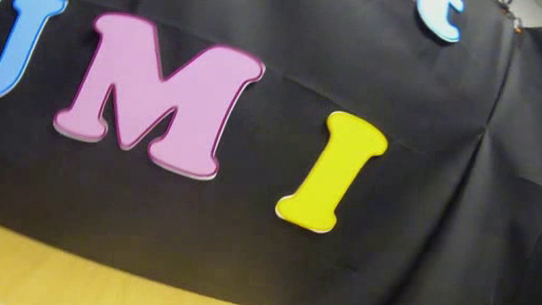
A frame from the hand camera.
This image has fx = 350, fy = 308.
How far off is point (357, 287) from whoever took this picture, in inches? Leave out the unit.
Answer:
33.5
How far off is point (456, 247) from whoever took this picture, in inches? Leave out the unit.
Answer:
31.9
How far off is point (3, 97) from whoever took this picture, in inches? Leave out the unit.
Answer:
21.9
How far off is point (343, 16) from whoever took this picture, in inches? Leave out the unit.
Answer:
29.0
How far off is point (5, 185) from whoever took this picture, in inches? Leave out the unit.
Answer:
23.5
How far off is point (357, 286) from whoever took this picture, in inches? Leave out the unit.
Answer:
33.5
